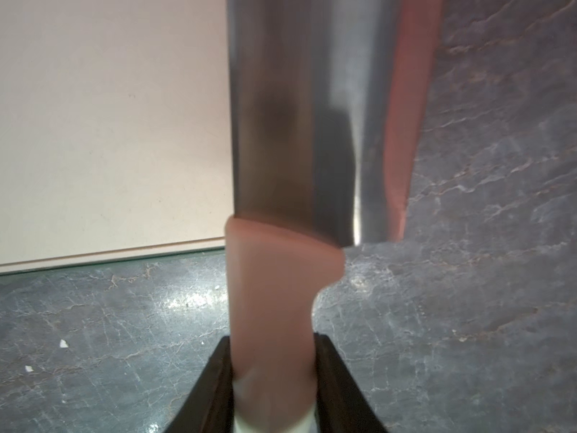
- distance from camera to the point at (423, 369)?
- Approx. 0.215m
- Need depth of the point at (55, 192) from the camera.
- Approx. 0.164m
- Is it the point at (429, 233) or the point at (180, 109) that's farther from the camera?
- The point at (429, 233)
- depth from camera for the point at (60, 367)
- Approx. 0.213m
- How far does the camera sit from the point at (89, 264)?
- Approx. 0.188m
- What's the 3D distance the point at (544, 193) to the point at (89, 264)?
- Approx. 0.341m
- From the point at (180, 109), how far is the point at (429, 233)?
- Approx. 0.191m
- what is distance of the point at (544, 193) to the camera
- Approx. 0.178m
